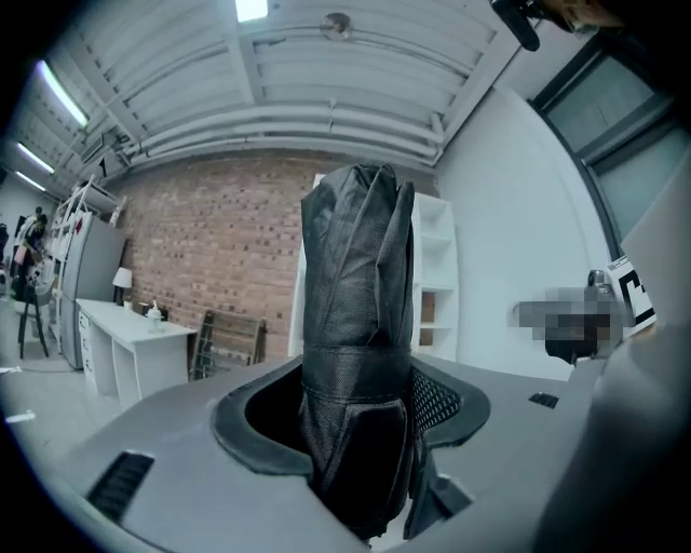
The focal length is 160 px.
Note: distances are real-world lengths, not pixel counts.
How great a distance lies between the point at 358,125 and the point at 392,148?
36.3 centimetres

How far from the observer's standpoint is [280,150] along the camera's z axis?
4.263ft

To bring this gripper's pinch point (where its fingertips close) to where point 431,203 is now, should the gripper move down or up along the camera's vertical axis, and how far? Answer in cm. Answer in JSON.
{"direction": "up", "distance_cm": 58.9}

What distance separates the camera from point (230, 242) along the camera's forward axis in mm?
1102

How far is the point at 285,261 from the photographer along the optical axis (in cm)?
114.3

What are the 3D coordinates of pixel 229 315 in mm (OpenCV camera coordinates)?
(-868, 289, 1016)

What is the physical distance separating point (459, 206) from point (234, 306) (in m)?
1.924

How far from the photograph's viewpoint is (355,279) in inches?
2.96

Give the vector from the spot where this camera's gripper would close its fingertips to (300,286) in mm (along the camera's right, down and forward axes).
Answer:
(-273, 4, 765)

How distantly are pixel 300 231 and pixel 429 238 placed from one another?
92.3cm

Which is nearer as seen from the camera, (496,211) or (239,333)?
(496,211)

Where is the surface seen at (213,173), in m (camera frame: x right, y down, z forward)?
(-1.333, -1.015, 1.168)

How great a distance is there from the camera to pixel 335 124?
3.512 ft

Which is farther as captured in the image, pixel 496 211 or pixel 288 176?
pixel 288 176

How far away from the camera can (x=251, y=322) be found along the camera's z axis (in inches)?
40.80

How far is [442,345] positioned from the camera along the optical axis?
3.233 feet

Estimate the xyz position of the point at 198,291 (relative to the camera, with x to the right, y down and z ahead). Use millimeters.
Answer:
(-1176, 115, 1004)

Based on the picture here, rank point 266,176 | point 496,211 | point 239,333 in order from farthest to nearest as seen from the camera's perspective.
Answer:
point 266,176 > point 239,333 > point 496,211

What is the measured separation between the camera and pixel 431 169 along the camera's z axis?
146.9 cm

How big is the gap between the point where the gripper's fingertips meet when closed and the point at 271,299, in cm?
113.0

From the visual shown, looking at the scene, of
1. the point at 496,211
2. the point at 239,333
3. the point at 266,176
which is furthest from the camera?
the point at 266,176

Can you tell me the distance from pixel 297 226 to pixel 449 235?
1136 millimetres

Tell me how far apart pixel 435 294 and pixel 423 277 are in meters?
0.162

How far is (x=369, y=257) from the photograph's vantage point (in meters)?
0.077

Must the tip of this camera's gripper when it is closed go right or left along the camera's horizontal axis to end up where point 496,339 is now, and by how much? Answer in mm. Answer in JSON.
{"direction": "right", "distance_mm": 871}

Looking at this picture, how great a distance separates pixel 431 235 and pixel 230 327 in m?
1.537

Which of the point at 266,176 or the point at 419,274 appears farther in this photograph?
the point at 266,176
